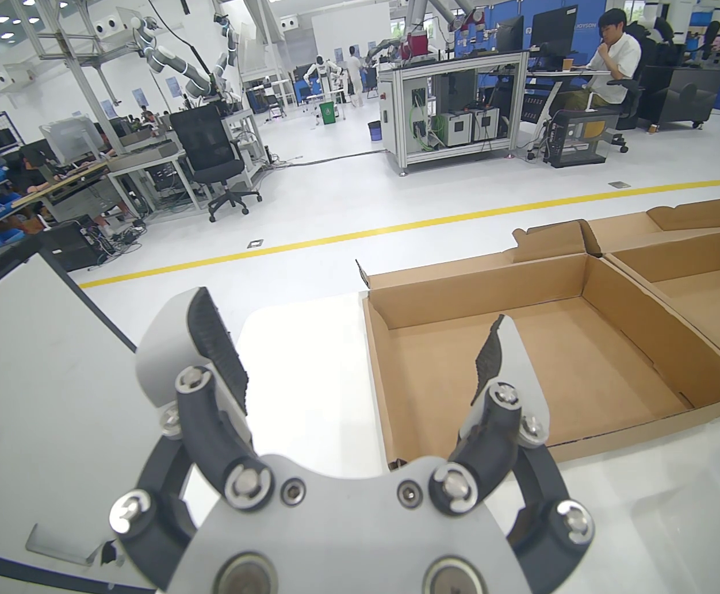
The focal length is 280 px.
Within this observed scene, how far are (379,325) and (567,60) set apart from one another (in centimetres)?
336.4

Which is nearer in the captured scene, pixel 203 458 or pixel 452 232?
pixel 203 458

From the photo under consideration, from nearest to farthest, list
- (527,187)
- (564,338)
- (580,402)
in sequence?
1. (580,402)
2. (564,338)
3. (527,187)

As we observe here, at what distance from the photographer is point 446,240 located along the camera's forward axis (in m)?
1.882

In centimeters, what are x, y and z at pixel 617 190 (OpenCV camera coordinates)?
(201.1, -83.4, 207.4)

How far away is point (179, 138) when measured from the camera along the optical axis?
266.6 centimetres

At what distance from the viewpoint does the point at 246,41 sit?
15.894 ft

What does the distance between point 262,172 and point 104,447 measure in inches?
160.79

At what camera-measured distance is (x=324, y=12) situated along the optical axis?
493.0 centimetres

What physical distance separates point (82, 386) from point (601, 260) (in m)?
0.794

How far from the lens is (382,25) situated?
478.1cm

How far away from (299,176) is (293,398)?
3.641 metres

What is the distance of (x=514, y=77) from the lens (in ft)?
8.327

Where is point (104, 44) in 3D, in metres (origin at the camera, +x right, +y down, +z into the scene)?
(-3.020, -3.006, 2.810)

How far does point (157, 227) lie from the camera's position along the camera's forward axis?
9.800ft

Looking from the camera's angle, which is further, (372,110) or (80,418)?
(372,110)

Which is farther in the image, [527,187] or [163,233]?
[163,233]

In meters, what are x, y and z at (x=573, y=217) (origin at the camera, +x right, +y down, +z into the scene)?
(1.458, -0.542, 1.861)

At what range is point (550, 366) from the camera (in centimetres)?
32.2

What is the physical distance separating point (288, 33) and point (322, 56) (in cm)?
84.3

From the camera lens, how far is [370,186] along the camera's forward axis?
282.6 cm

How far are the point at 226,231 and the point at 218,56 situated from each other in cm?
299.1

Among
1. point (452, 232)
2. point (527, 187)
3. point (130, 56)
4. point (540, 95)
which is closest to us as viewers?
point (452, 232)
